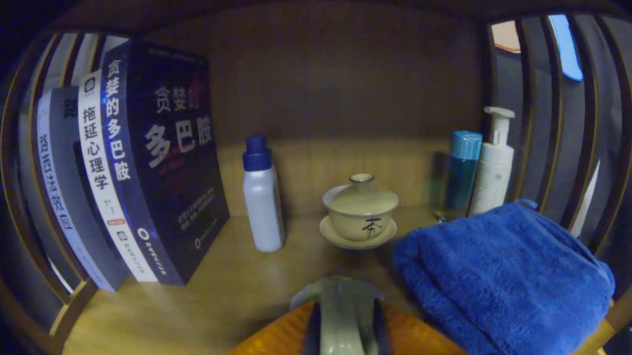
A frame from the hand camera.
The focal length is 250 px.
<question>Let me know the depth of the wooden countertop seen at 198,307. Use inches.</question>
<answer>Approximately 7.1 in.</answer>
<question>Quick one: depth of the pale green ceramic cup seen at 344,353? Use inches.</question>
<answer>Approximately 3.4 in.</answer>
<question>Going by depth from the camera, is the blue bottle seen at 461,172 the nearer one relative to the folded blue towel seen at 505,280? Answer yes or no.</question>
<answer>No.</answer>
<question>Depth check: is the surface at 525,309 in front of the white pump bottle seen at 494,165 from the camera's point of view? Answer yes or no.</question>
<answer>Yes.</answer>
<question>Between the blue bottle seen at 461,172 and the surface at 229,274, what's the distance? Use inches.</question>
<answer>Approximately 11.5 in.</answer>
<question>For the log: distance between the folded blue towel seen at 505,280 and the blue cap seen at 258,159? Use inches.</question>
<answer>Approximately 9.2 in.</answer>
<question>Distance of the surface at 452,211 from the lens? Use inches.</question>
<answer>Approximately 11.5 in.</answer>
<question>For the surface at 410,55 and the blue cap seen at 258,159, which is farther from the camera?</question>
<answer>The surface at 410,55.</answer>
